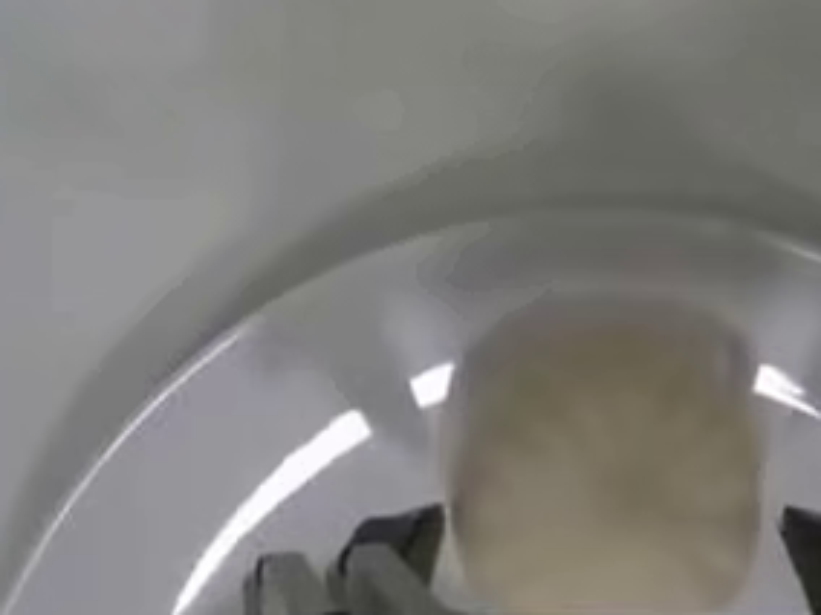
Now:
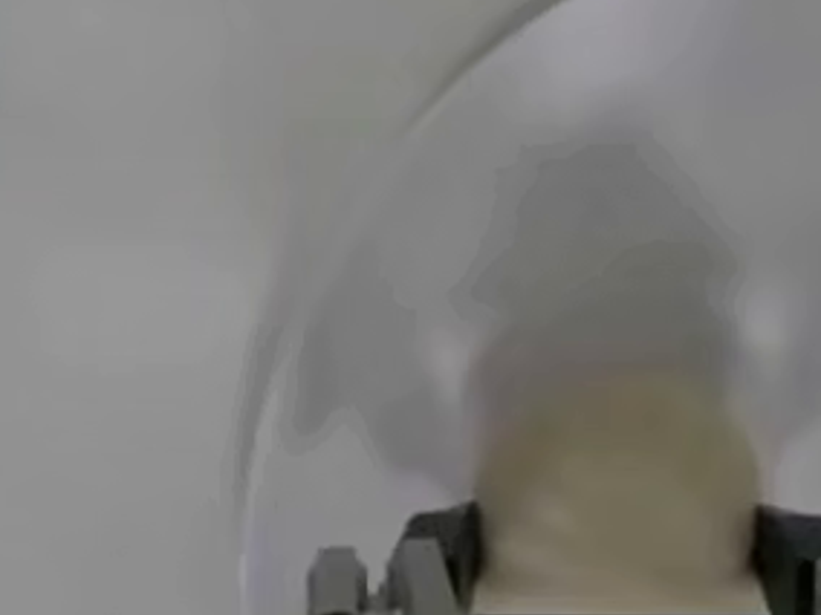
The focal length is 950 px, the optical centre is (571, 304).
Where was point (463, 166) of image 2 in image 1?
[203, 427]
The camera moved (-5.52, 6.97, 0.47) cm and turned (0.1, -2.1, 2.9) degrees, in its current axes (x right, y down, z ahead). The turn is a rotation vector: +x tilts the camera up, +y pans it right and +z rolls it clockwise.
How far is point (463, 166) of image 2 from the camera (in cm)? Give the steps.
In image 1: (203, 427)
Lens distortion: small
Without the rotation = (203, 427) rotated by (-0.1, 2.1, -2.9) degrees = (249, 444)
Shift in y = 444 - 166 = 278 px
Pixels from centre = 444 - 304 = 140 px
Depth = (focal length × move down - pixels from centre × move ahead) / shift = (950 × 6.97 - 140 × 0.47) / 278 = (6621.5 - 65.8) / 278 = 6555.7 / 278 = 23.6 cm
